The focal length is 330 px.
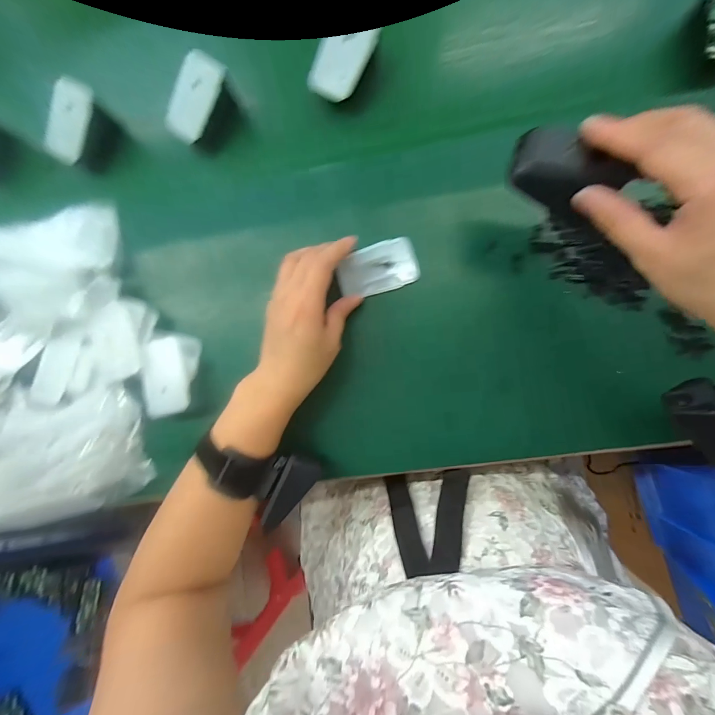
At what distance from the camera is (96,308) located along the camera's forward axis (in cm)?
30.5

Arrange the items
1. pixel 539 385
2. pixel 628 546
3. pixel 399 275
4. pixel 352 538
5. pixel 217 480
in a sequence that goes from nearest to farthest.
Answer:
pixel 217 480
pixel 399 275
pixel 352 538
pixel 539 385
pixel 628 546

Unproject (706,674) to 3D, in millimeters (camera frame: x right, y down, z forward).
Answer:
(156, 142, 150)

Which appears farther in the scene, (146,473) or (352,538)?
(352,538)

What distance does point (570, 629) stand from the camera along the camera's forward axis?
17.6cm

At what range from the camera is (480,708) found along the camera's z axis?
165mm

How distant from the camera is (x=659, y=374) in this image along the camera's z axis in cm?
30.3

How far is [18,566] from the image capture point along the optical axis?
1.549 ft

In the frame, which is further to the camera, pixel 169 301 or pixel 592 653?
pixel 169 301

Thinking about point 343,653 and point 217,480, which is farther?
point 217,480

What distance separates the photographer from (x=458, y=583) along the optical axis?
0.21m

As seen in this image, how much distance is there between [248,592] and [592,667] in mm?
1071

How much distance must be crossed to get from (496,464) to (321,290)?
0.859ft

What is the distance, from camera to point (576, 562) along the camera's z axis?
28.9 centimetres

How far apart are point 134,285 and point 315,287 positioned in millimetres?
188

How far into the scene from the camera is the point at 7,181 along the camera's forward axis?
13.52 inches

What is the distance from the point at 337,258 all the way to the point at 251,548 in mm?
1024

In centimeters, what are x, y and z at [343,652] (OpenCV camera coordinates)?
(-0.8, 16.5, 18.7)

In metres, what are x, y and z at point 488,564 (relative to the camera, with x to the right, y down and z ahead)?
(0.108, 0.171, 0.277)

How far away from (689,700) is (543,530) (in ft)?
0.52

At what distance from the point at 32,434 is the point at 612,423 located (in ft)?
1.77

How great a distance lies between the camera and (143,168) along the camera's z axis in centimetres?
34.6

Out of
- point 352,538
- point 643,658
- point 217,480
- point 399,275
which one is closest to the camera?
point 643,658
